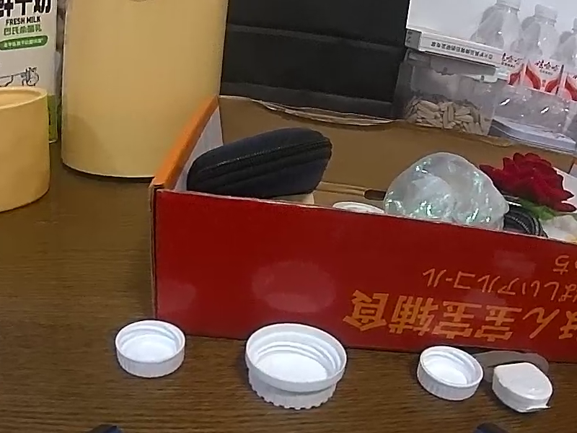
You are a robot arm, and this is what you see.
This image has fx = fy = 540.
### the white bottle cap at (151, 349) how wide
In centimeters, please. No need to be exact. Tell me briefly.
Just about 3 cm.

### Which has the larger depth value, the black pouch at (275, 164) or the white bottle cap at (151, 349)? Tell me briefly.
the black pouch

### Please tell me the depth of the red cardboard box at (235, 265) as seen from the camera. In centimeters, please. No need to be exact. Tell me briefly.
I'd say 23 cm.

